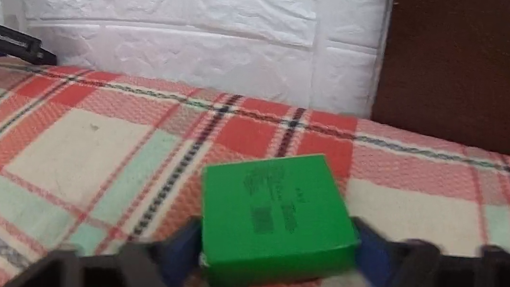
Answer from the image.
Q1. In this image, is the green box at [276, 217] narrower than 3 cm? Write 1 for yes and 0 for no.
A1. 0

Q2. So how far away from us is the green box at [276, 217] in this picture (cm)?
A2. 13.7 cm.

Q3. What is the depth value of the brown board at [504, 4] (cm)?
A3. 17.5 cm.

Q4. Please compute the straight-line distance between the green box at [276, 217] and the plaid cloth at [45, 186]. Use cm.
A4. 13.0 cm.

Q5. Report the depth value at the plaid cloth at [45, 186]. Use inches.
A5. 6.5 in.

